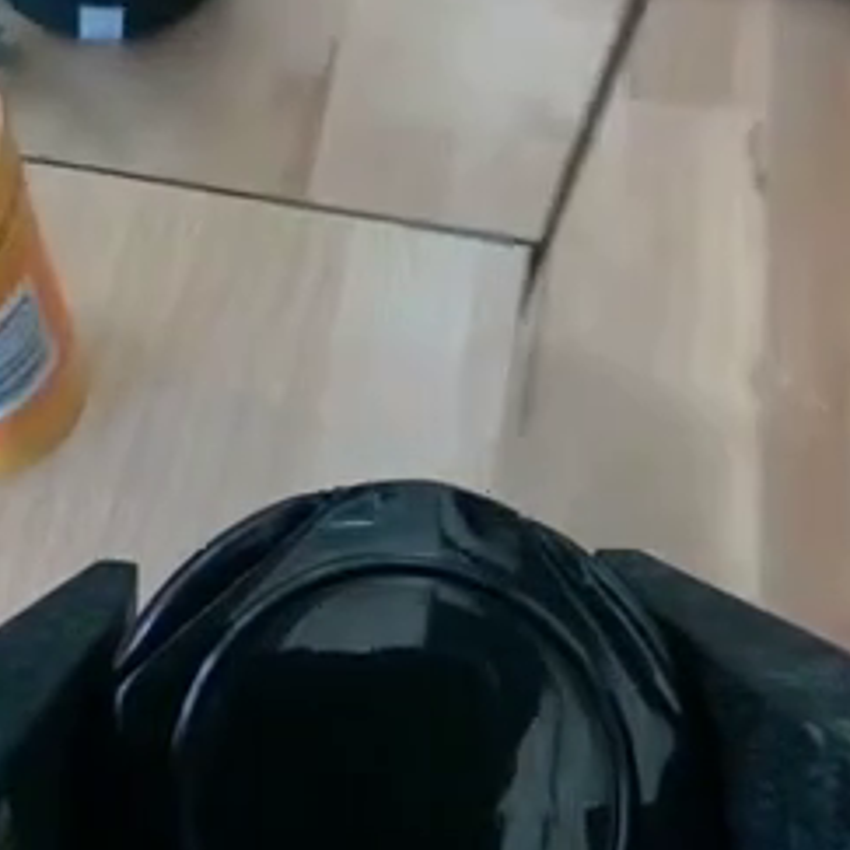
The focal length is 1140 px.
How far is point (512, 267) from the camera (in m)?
0.27
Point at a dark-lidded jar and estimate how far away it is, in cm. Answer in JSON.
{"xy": [397, 746], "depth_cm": 7.8}
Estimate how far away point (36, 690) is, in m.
0.07
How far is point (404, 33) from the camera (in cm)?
35.5
